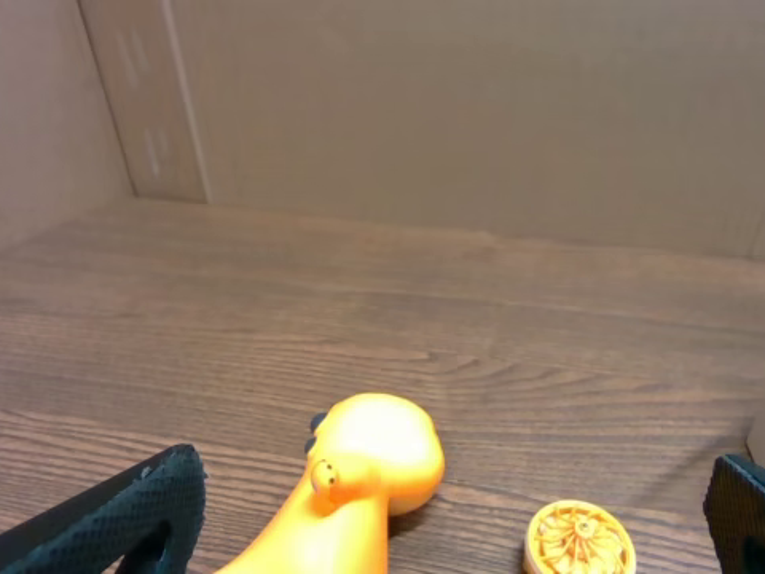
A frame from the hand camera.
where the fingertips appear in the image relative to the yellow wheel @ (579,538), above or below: above
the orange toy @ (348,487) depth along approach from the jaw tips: 8.3 cm
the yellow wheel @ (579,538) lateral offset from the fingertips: right 5.9 cm
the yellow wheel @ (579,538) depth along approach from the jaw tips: 10.0 cm
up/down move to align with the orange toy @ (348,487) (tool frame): down 9.3 cm
